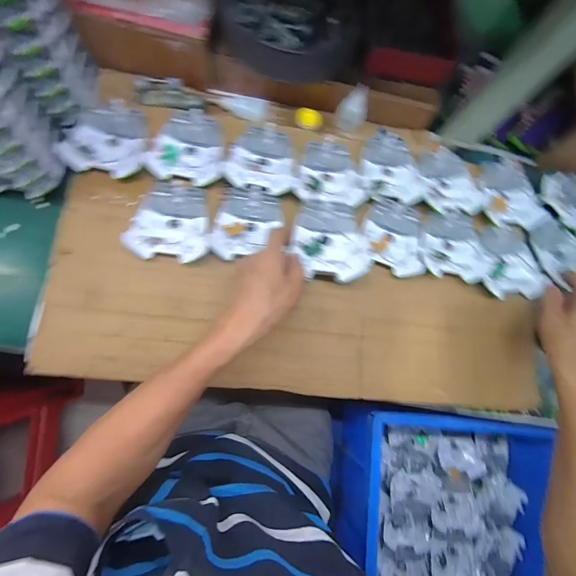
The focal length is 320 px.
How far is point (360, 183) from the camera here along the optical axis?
1.536 ft

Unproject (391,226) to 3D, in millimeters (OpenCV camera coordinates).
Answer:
(154, -92, 479)

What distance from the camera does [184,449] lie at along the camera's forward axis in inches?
18.56

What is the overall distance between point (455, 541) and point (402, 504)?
119 mm

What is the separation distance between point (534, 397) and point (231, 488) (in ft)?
1.456

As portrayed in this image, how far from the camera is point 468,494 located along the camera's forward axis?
0.649 metres

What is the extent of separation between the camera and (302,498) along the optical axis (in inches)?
18.28

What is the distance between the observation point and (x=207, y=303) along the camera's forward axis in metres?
0.425

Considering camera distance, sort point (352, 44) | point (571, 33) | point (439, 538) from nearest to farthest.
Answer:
point (571, 33) → point (352, 44) → point (439, 538)

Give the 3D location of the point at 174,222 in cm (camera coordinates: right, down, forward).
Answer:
(-15.6, -9.0, 44.2)

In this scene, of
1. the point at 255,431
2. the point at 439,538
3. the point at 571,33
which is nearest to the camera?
the point at 571,33

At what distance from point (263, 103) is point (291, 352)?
0.381 metres

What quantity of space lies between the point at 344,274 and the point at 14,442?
901 millimetres

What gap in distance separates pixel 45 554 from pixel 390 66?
654mm

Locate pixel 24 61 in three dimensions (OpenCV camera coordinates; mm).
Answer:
(-297, -255, 362)

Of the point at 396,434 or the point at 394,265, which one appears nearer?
the point at 394,265

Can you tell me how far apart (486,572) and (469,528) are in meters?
0.086

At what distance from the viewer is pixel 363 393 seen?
16.92 inches

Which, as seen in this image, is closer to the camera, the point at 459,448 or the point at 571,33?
the point at 571,33

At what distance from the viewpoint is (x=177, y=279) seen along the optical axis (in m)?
0.425

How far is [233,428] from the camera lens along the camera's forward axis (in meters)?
0.520

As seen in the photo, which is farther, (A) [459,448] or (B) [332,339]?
(A) [459,448]

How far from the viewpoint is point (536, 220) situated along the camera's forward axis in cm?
50.3
